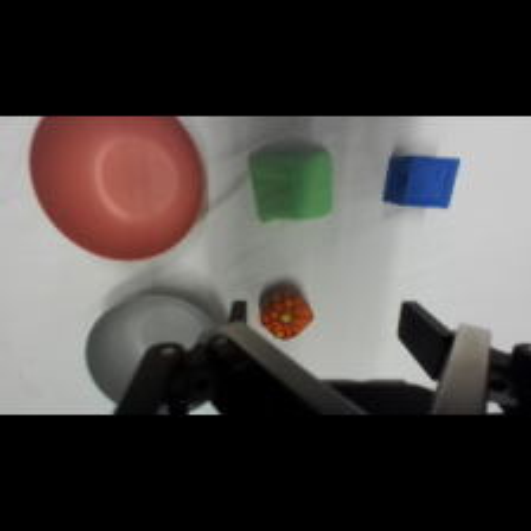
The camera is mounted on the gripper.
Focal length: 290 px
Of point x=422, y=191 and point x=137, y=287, point x=422, y=191 is higher.
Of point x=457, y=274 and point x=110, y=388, point x=457, y=274 is lower.
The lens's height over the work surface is 38 centimetres.
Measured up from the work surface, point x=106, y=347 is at 3 centimetres.
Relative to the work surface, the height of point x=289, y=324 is 5 centimetres.
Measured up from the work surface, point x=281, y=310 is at 5 centimetres.
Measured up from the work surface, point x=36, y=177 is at 6 centimetres.
